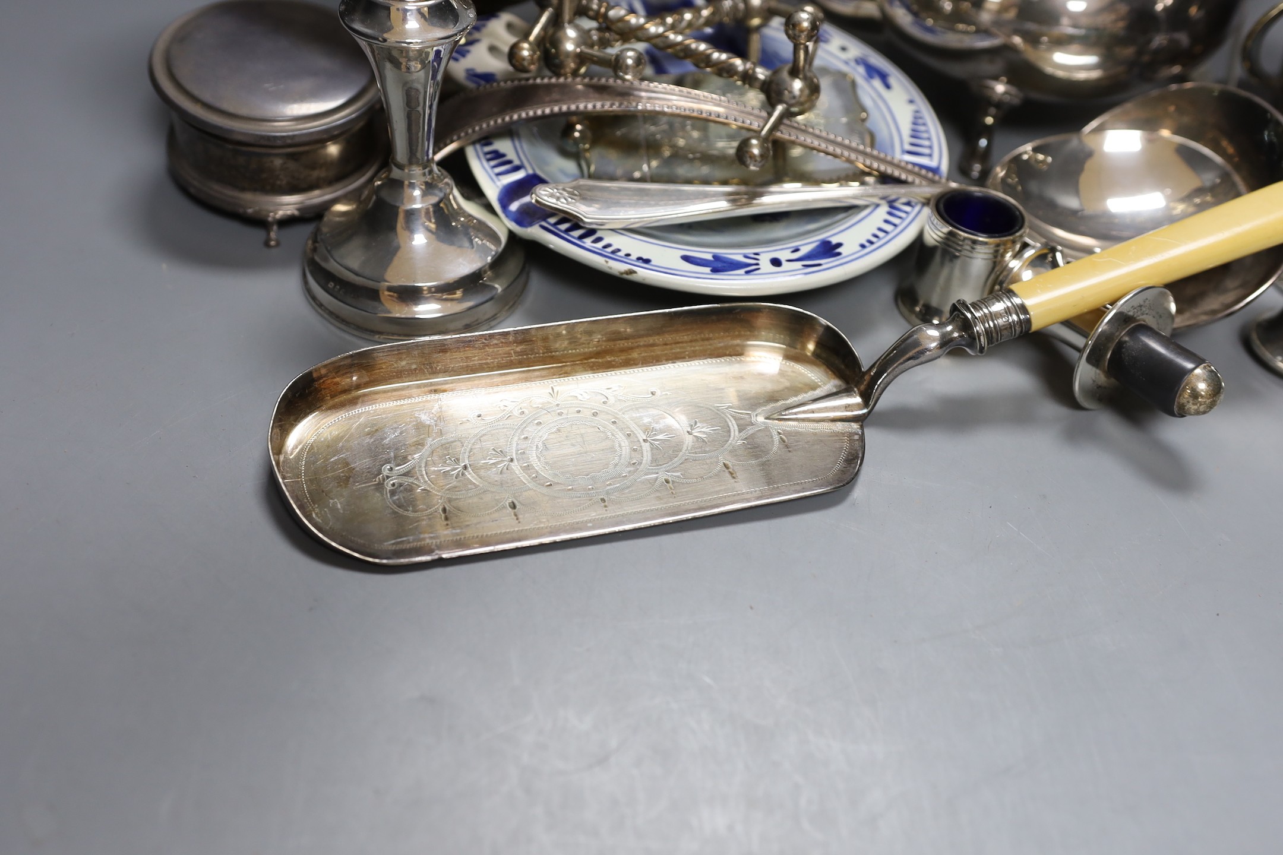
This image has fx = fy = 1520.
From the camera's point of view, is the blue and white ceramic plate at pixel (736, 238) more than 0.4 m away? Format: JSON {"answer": true}
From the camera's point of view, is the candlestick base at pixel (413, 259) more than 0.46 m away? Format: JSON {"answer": true}
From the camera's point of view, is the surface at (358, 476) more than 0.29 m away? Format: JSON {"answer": true}
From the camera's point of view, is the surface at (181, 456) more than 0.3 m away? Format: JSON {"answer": true}
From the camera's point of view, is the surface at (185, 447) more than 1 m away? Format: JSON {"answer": false}
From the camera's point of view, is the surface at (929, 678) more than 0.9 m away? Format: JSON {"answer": false}
